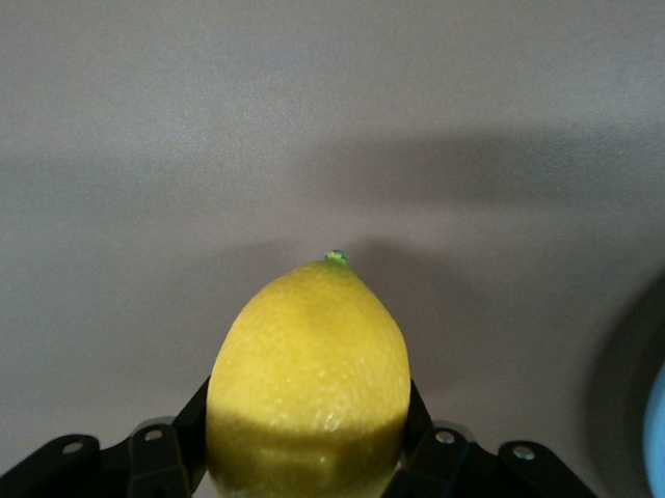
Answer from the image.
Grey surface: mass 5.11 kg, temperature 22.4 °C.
Question: How far off is the lemon near x=309, y=385 from whoever took this picture?
Answer: 105 millimetres.

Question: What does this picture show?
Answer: It shows a yellow lemon between two black gripper fingers against a plain grey surface.

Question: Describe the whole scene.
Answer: A yellow lemon with a small green stem end sits between the black fingers of a gripper, in front of a plain grey surface. Soft shadows fall across the surface, and part of a curved light blue object shows at the right edge.

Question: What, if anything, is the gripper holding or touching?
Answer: The gripper is holding a lemon.

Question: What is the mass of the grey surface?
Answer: 5.11 kg

